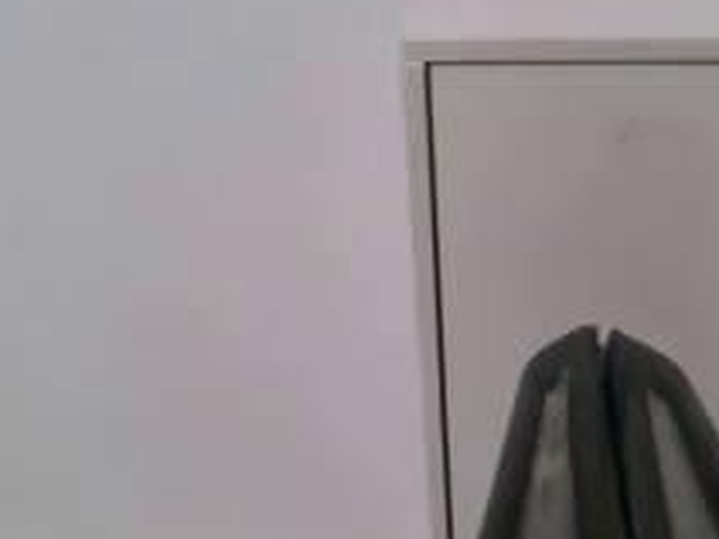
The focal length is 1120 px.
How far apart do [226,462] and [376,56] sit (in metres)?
0.388

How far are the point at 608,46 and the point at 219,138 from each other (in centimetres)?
38.0

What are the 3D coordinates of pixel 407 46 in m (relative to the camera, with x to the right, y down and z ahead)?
(0.018, -0.078, 0.406)

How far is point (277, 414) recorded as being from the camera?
0.890 m

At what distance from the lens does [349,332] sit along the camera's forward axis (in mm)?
834

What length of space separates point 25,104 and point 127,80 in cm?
6.8

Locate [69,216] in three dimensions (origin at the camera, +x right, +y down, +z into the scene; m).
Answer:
(-0.190, -0.033, 0.790)

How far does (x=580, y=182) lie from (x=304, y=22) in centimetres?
29.7

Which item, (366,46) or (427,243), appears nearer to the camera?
(427,243)

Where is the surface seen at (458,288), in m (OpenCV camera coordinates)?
(0.042, 0.008, 0.470)

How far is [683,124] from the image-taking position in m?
0.422

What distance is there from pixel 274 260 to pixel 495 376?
1.057 feet

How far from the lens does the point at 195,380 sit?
0.875 meters

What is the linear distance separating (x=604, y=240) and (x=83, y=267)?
463 millimetres

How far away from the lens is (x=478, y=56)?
0.407 m

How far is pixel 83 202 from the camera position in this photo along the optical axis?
783mm

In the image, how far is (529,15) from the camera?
0.416 meters

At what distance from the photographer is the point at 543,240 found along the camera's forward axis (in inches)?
17.91

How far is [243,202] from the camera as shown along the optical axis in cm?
77.0

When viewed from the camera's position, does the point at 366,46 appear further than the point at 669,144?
Yes
